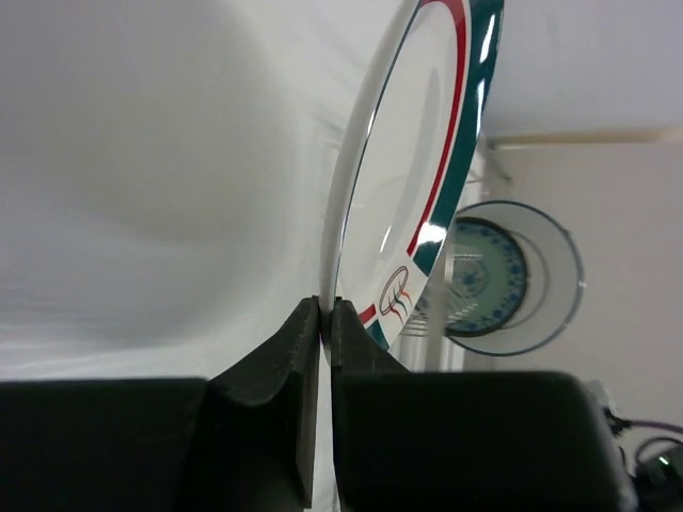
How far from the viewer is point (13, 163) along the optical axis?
6.20 inches

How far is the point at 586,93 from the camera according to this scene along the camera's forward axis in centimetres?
83.4

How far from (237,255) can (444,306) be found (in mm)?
324

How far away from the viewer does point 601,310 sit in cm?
100.9

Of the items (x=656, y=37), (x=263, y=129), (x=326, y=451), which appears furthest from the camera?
(x=656, y=37)

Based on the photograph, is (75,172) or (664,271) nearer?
(75,172)

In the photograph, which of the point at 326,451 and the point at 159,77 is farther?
the point at 326,451

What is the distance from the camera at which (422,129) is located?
17.2 cm

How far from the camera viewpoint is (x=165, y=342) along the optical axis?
227mm

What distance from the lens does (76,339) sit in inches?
7.23

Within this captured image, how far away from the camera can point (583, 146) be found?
106.1 cm

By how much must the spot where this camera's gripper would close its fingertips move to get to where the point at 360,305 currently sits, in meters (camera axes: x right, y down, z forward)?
(0.014, 0.004, 0.044)

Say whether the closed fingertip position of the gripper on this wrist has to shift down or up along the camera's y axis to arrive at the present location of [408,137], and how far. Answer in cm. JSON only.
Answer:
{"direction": "up", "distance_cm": 6.7}

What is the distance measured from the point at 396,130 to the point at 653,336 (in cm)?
107.0

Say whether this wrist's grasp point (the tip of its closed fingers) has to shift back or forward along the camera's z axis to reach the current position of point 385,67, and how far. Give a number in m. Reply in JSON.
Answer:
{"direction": "back", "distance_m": 0.019}

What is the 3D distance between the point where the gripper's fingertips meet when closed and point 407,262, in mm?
68

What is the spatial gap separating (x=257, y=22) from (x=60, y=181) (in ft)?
0.543

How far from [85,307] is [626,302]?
1.124 metres

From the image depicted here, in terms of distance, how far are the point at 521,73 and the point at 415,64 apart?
0.760 meters

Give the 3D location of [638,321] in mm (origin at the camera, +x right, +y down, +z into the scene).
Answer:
(686, 152, 969)

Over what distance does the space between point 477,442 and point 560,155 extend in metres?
1.222

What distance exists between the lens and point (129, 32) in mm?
193

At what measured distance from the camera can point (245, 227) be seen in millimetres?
276

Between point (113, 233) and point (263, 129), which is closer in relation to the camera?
point (113, 233)

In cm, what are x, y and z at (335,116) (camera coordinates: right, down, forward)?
(-0.9, -12.2, 36.6)

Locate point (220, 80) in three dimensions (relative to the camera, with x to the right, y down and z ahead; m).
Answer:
(-0.074, -0.104, 0.245)

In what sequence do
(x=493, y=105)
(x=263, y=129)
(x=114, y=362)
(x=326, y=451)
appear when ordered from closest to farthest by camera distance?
(x=114, y=362), (x=263, y=129), (x=326, y=451), (x=493, y=105)
